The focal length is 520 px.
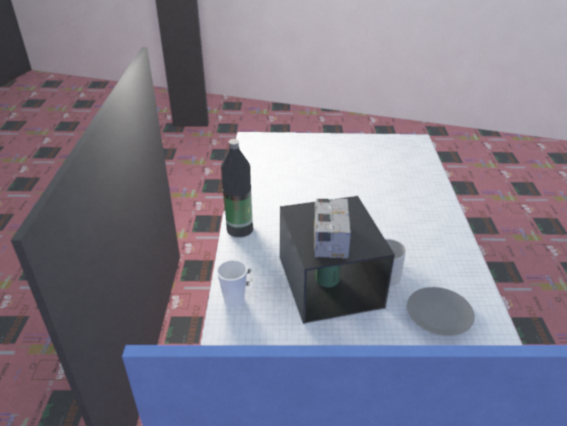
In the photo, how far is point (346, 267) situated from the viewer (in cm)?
150.9

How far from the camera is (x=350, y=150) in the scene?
81.94 inches

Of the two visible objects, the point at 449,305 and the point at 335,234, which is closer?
the point at 335,234

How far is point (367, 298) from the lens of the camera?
1405 mm

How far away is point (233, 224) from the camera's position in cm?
160.5

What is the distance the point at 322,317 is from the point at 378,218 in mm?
488

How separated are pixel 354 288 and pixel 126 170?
33.89 inches

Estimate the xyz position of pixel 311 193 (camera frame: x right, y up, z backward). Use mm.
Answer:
(97, 68, -1834)

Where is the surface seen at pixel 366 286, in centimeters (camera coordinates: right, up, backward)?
(23.1, -20.4, -144.5)

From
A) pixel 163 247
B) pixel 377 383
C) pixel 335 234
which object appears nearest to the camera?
pixel 377 383

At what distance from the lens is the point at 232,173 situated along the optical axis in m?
1.496

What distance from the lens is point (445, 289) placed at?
4.622 feet

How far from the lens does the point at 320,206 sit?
51.31 inches

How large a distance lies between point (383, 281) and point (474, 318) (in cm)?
25.0

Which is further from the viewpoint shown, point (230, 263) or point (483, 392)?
point (230, 263)

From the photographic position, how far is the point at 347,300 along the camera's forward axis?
55.13 inches

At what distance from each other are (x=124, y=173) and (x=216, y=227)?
3.653 feet
